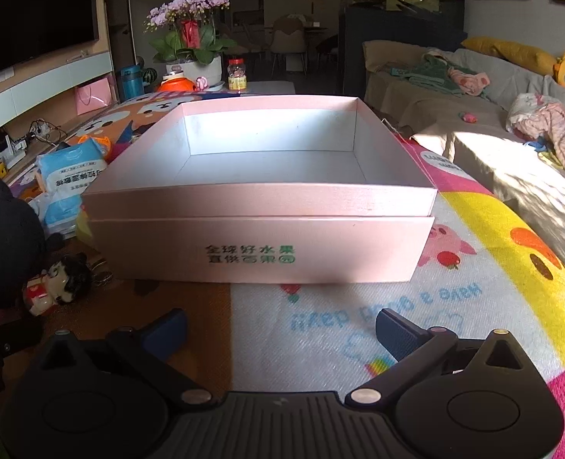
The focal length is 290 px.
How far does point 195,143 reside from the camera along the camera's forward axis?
1.037 ft

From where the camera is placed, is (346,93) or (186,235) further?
(346,93)

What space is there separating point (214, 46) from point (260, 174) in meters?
1.097

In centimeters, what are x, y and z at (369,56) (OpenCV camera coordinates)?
(56.2, -112.9, 157.4)

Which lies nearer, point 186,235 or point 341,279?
point 186,235

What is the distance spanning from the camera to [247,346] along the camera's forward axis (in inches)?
5.50

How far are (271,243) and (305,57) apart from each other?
13.776 feet

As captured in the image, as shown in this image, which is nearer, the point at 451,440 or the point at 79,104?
the point at 451,440

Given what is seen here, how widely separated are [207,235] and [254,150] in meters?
0.205

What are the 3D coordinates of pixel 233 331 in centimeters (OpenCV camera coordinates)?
(-2.7, 5.5, 14.7)

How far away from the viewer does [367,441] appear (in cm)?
4.0

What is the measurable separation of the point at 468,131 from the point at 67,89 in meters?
2.406

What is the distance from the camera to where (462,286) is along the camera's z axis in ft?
0.499

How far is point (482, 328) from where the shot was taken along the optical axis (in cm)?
12.7

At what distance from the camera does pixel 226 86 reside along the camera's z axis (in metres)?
1.201

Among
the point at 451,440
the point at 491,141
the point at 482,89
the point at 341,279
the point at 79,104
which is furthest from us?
the point at 79,104

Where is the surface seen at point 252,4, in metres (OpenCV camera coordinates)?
(-0.564, -4.303, 4.240)

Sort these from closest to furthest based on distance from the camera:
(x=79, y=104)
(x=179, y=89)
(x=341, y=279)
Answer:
(x=341, y=279), (x=179, y=89), (x=79, y=104)

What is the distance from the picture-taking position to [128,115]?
1.496 feet

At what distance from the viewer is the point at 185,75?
104.4cm

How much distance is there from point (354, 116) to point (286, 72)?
13.882 feet

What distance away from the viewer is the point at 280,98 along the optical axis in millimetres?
285

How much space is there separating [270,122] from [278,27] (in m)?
3.696
